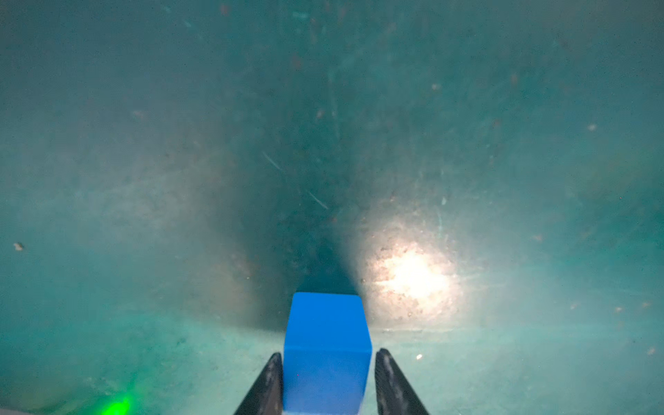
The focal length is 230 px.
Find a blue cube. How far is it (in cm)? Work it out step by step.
Location: (328, 340)
Endpoints: (284, 351), (371, 356)
Apparent size = √((371 - 284)² + (356 - 351)²) = 87 px
Physical size ≈ 2.9 cm
Depth = focal length × physical size / apparent size = 230 × 2.9 / 87 = 7.7 cm
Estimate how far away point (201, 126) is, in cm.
8.2
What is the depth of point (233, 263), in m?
0.100
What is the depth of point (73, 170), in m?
0.087
